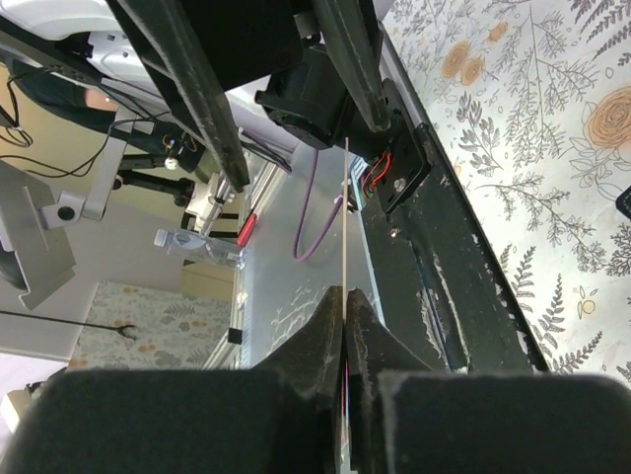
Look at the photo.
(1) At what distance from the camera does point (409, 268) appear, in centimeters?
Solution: ~37.9 cm
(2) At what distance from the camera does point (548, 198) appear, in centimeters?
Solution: ~27.0 cm
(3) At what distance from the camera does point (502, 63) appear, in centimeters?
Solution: ~35.4 cm
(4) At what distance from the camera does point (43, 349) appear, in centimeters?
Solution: ~193.0 cm
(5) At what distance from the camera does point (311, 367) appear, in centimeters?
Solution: ~7.7 cm
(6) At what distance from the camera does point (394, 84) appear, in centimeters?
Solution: ~52.7 cm
